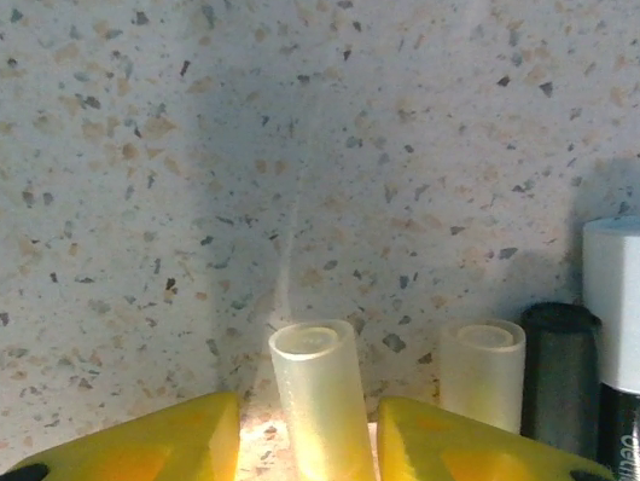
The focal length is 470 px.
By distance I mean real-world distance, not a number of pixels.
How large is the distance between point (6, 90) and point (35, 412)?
5.9 centimetres

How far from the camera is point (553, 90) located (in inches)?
3.45

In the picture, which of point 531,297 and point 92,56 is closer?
point 92,56

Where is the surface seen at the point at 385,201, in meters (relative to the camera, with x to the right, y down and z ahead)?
(0.012, -0.007, 0.088)

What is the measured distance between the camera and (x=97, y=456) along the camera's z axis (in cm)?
6.4

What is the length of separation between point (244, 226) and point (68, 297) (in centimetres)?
3.4

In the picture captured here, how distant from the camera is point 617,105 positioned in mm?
90

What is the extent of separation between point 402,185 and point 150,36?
0.165ft

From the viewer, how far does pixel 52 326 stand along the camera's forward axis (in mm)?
83

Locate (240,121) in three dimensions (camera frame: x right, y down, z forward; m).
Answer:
(-0.014, -0.020, 0.081)

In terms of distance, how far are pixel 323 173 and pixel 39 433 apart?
0.074 metres

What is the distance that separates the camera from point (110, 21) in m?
0.075

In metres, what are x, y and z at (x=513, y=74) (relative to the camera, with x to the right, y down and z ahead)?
(0.035, -0.030, 0.086)

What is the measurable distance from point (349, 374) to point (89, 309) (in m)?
0.048

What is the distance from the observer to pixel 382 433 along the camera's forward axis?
8.4 cm

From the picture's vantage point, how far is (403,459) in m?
0.068

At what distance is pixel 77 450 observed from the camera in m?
0.066

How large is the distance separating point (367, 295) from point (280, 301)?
0.017m

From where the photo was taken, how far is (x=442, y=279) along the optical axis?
3.64 inches
